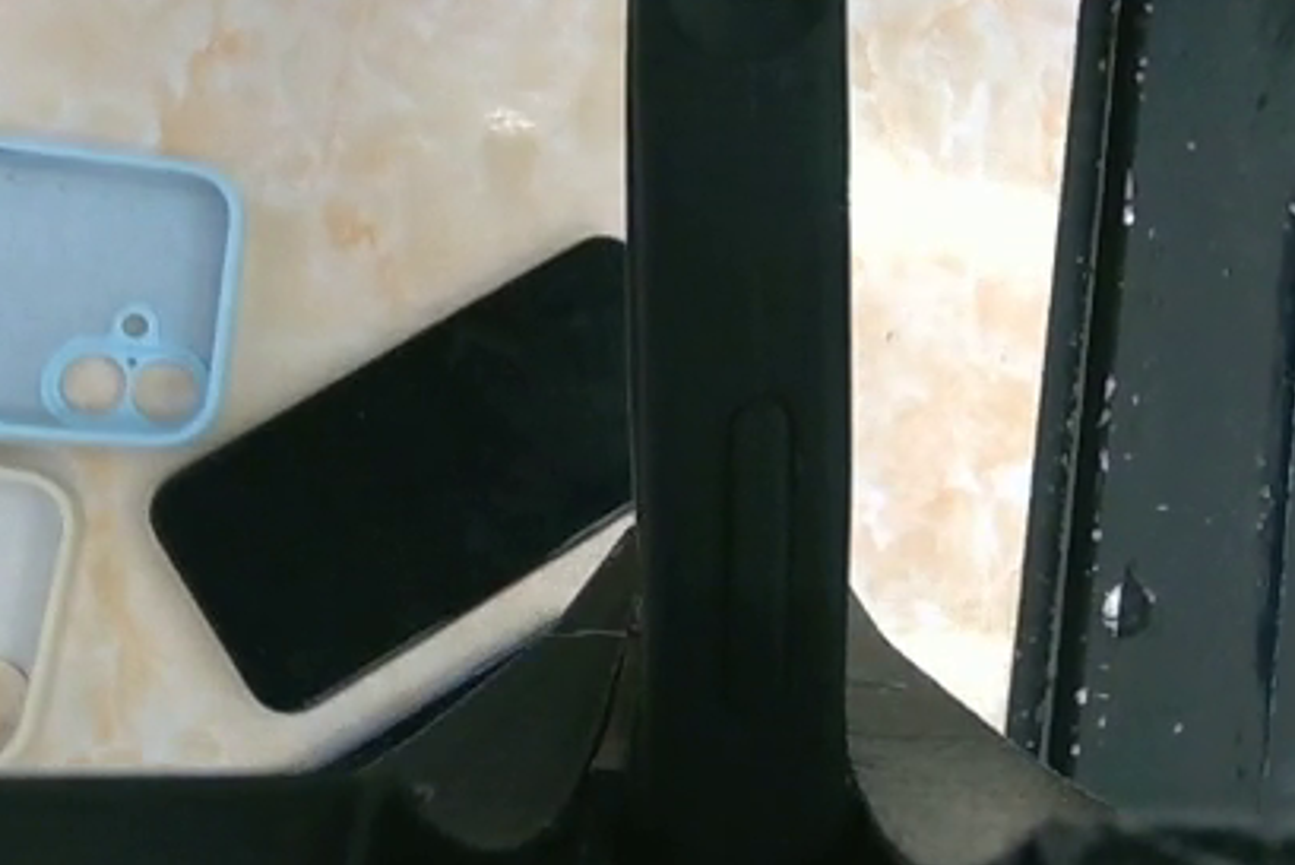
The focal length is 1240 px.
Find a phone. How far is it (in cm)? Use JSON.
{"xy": [457, 464], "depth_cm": 33.3}
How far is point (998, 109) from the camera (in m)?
0.38
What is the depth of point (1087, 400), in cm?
37.9
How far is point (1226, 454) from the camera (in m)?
0.38
